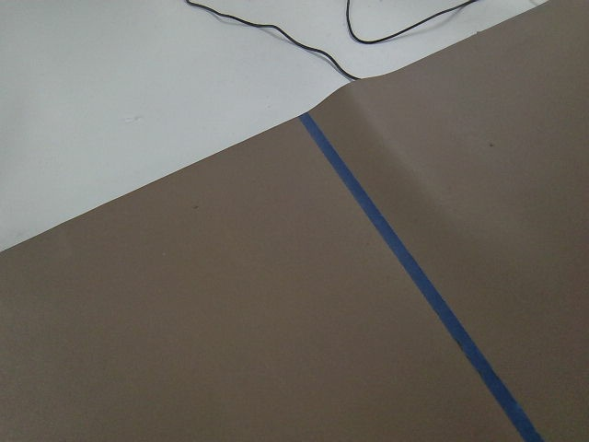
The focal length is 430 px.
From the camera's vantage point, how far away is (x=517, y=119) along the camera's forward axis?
14.52 inches

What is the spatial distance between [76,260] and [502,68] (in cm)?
41.3

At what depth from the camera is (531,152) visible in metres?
0.352

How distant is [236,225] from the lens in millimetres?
347

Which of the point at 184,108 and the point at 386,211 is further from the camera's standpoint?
the point at 184,108

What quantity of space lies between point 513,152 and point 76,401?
1.255ft

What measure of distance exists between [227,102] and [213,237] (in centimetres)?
26.8

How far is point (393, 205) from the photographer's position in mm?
341

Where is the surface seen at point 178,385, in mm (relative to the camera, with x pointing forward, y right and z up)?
(293, -80, -111)

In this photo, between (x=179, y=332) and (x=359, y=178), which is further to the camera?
(x=359, y=178)

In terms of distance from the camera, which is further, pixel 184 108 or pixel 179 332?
pixel 184 108

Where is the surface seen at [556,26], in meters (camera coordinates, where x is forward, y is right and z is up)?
(0.418, 0.257, 0.194)

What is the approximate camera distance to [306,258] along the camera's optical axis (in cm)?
32.8

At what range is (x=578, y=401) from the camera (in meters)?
0.262

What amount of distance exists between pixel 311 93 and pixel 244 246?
0.937ft

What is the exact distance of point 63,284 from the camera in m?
0.338

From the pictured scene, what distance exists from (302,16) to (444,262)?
1.522 feet

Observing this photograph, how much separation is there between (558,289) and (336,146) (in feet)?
0.658

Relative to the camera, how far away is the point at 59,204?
50.1 centimetres

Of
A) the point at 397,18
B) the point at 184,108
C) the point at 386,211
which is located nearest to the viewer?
the point at 386,211

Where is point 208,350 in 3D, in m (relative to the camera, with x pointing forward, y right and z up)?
(0.302, -0.061, -0.089)

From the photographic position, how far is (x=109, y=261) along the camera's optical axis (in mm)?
343

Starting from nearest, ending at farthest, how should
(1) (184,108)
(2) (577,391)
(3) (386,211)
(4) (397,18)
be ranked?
(2) (577,391), (3) (386,211), (1) (184,108), (4) (397,18)
